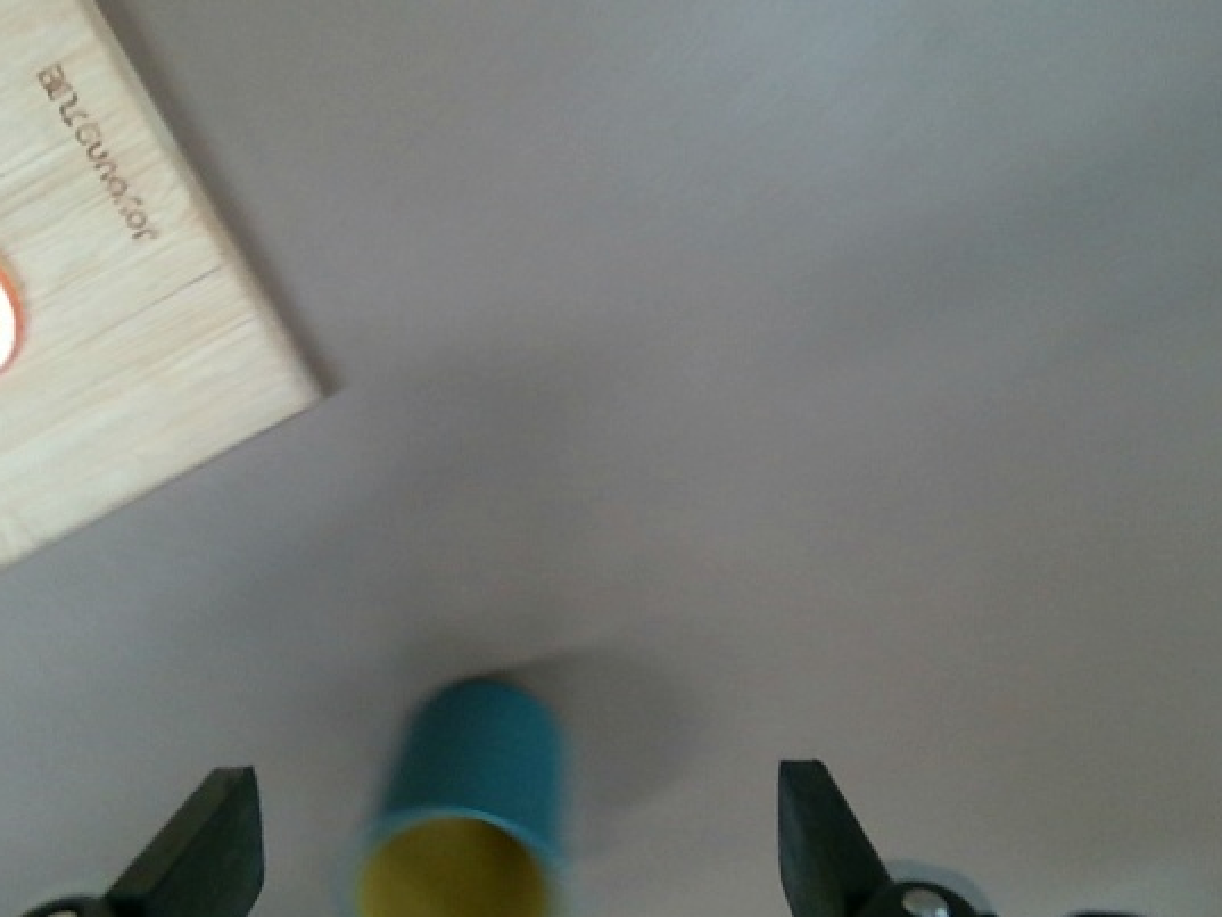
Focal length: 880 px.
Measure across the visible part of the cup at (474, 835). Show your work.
Actual size ≈ 7.0 cm
Endpoints: (381, 803), (561, 866)
Size in pixels = √((561 − 381)² + (866 − 803)²) = 191 px
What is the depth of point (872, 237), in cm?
34.5
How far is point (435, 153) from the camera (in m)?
0.342
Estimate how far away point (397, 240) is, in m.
0.351
